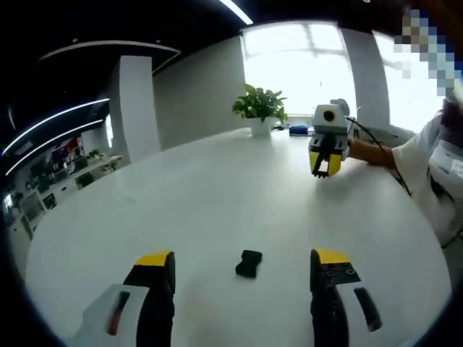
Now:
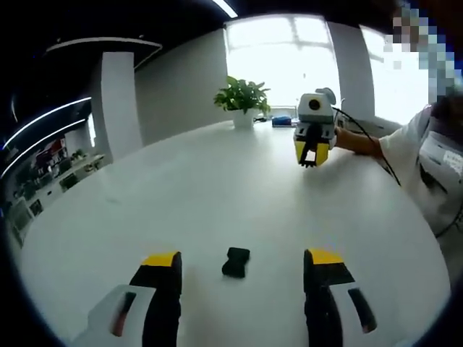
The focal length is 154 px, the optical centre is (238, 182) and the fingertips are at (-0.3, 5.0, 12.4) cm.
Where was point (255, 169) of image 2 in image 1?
[271, 178]
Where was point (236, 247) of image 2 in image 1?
[249, 250]
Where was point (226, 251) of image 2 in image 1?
[240, 253]
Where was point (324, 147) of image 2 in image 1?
[337, 158]
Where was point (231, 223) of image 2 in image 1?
[246, 227]
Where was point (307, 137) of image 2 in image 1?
[321, 148]
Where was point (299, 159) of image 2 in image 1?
[313, 169]
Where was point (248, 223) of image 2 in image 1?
[262, 229]
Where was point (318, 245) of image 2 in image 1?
[327, 247]
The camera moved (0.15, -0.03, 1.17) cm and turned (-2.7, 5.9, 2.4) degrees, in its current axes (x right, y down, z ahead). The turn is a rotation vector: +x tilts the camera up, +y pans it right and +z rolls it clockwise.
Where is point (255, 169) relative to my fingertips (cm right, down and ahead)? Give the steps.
In image 1: (271, 178)
Lens distortion: small
Without the rotation = (271, 178) rotated by (2.7, -5.9, -2.4) degrees = (254, 170)
Parallax in x = 254 - 255 = -1 px, too small to triangulate
Estimated depth ≈ 33.4 cm
Right of the camera = (x - centre x) · depth / focal length = (255 - 238) · 33.4 / 154 = 3.7 cm
Down from the camera = (y - centre y) · depth / focal length = (169 - 182) · 33.4 / 154 = -2.8 cm
Offset = (right, down, depth) - fingertips = (3.7, -2.8, 33.4) - (-0.3, 5.0, 12.4) = (4.0, -7.8, 21.0) cm
Would closing now pinch that exact spot? no
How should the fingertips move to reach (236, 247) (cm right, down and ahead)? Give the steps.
In image 1: (249, 250)
Lens distortion: small
Without the rotation = (249, 250) rotated by (2.7, -5.9, -2.4) degrees = (236, 241)
Parallax in y = 241 - 247 = -6 px, too small to triangulate
Estimated depth ≈ 15.3 cm
Right of the camera ≈ -0.3 cm
Down from the camera ≈ 6.9 cm
Offset = (right, down, depth) - fingertips = (-0.3, 6.9, 15.3) - (-0.3, 5.0, 12.4) = (0.0, 1.9, 2.9) cm
Would closing now pinch that exact spot? no
